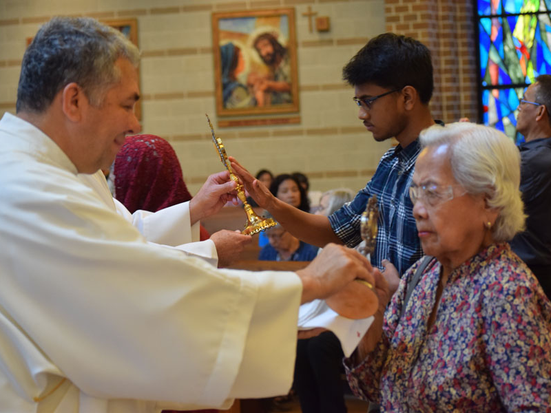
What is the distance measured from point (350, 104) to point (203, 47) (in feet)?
7.13

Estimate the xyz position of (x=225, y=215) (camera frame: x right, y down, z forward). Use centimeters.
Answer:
(-49, 8, 670)

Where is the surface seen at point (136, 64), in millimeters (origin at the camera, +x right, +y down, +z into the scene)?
(-405, -413, 2000)

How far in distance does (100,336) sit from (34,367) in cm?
18

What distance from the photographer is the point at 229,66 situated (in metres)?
9.43

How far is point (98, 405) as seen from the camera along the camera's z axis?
1.75 meters

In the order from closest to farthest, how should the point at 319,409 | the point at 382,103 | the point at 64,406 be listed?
the point at 64,406, the point at 382,103, the point at 319,409

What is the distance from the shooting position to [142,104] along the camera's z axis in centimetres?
965

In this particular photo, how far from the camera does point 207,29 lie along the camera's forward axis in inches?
375

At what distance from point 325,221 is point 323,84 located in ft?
21.7

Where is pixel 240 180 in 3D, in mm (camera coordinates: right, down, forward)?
(-148, -110, 2927)

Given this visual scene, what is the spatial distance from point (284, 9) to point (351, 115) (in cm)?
170

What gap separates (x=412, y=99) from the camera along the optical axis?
261cm

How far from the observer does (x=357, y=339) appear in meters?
1.88

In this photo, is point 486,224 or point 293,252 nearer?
point 486,224

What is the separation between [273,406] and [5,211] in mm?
3968

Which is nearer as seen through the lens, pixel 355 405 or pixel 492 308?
pixel 492 308

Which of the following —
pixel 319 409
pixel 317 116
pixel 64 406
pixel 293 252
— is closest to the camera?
pixel 64 406

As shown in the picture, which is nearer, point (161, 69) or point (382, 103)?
point (382, 103)

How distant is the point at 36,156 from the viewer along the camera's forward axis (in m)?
1.81

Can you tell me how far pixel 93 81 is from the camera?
1846 millimetres

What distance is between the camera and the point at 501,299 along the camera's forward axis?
1831mm

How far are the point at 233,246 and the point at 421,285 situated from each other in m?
0.88
